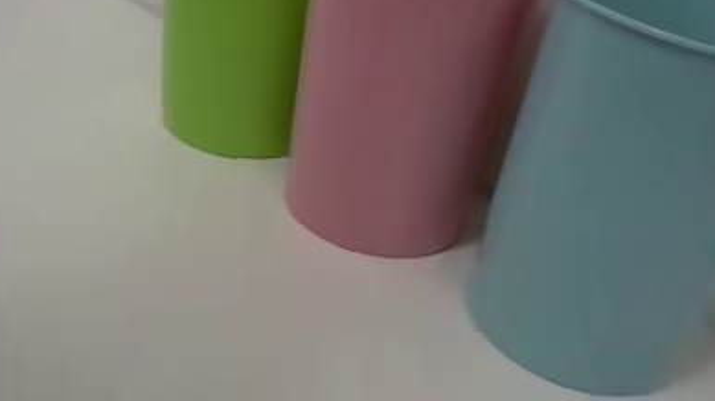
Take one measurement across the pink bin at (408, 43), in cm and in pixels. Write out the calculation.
Actual size ≈ 13.7 cm
Opposite edges: (301, 64), (499, 93)
Size in pixels = sqrt((499 - 301)^2 + (93 - 64)^2) = 200 px
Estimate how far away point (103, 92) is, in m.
0.69
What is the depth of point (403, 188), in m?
0.50
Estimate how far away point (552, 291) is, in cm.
42.5
